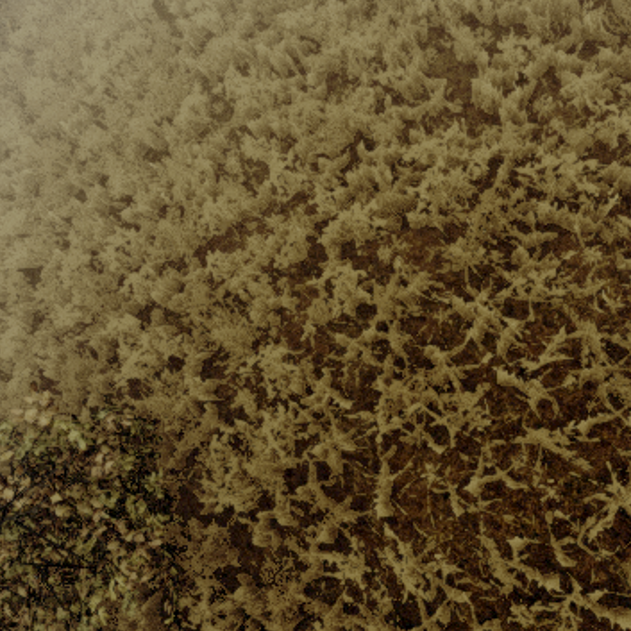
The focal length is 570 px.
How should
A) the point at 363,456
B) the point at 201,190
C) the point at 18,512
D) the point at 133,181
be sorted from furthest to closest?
the point at 133,181
the point at 201,190
the point at 363,456
the point at 18,512

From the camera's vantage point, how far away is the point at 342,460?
573 cm

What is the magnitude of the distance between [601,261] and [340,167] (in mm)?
2729

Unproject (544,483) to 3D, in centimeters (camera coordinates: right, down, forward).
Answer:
(181, 132, 530)

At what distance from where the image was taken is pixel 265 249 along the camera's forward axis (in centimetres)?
646

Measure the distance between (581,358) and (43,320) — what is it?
6.24 meters

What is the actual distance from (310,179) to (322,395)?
2528mm

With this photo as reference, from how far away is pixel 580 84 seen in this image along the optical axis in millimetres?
5618

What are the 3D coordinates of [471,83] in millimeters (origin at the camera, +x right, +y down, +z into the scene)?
(1661, -2571, 6323)

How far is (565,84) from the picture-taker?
18.9 feet

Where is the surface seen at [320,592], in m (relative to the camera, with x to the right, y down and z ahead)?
(-0.01, 2.48, 5.68)

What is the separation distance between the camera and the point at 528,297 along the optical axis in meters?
5.57

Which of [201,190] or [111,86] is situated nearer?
[201,190]

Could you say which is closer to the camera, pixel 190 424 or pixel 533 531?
pixel 533 531

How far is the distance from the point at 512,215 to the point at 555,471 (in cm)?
226

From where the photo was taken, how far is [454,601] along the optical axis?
5.33 m

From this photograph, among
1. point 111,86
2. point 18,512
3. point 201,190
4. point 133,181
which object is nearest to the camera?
point 18,512

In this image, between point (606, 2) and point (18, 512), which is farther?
point (606, 2)

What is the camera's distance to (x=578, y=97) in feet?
18.7

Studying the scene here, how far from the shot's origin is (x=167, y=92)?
731 centimetres

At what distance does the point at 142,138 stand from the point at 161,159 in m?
0.55

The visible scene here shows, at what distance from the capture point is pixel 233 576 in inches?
236

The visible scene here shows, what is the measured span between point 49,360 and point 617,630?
6190mm
